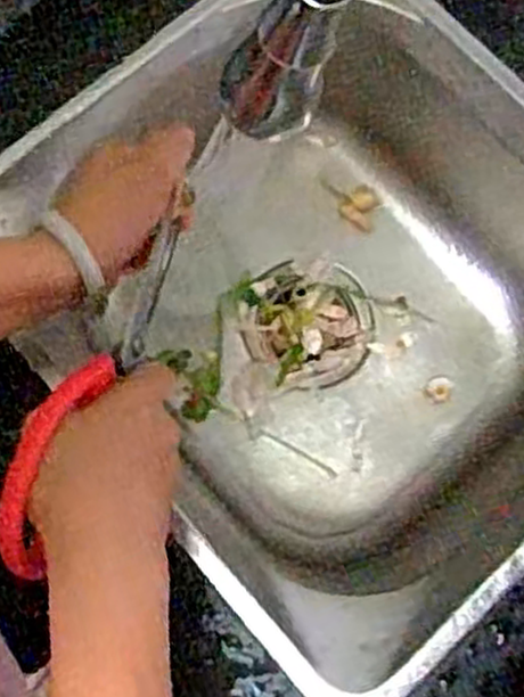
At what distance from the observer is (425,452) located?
70.6 centimetres

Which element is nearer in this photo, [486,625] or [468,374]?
[486,625]

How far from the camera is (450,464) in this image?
700mm

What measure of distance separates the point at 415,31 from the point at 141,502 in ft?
1.259

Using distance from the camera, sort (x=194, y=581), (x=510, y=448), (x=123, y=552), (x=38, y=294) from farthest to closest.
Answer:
1. (x=510, y=448)
2. (x=194, y=581)
3. (x=38, y=294)
4. (x=123, y=552)

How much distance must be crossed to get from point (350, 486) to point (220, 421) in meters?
0.114

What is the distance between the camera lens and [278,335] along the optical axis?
0.734 meters

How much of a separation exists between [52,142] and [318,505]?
1.133 ft

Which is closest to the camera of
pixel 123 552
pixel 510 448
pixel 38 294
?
pixel 123 552

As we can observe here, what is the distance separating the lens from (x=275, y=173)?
0.731 m

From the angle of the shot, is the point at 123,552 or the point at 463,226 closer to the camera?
the point at 123,552

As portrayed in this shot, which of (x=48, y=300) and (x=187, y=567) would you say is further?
(x=187, y=567)

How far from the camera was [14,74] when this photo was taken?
21.23 inches

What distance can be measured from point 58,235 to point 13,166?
125mm

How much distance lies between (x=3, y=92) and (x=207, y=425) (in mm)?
305

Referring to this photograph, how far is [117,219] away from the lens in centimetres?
46.5

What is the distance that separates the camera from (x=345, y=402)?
0.720 meters

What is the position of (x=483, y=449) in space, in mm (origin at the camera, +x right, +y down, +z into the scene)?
(173, 77, 697)

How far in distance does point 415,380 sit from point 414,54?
0.865 ft

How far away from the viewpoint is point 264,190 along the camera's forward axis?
0.729 meters

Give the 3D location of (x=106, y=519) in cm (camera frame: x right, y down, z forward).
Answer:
(-7.0, 7.5, 38.9)

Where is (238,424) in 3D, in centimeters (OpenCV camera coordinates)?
(-2.0, 6.0, 70.5)

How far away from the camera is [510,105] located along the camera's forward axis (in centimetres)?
58.8
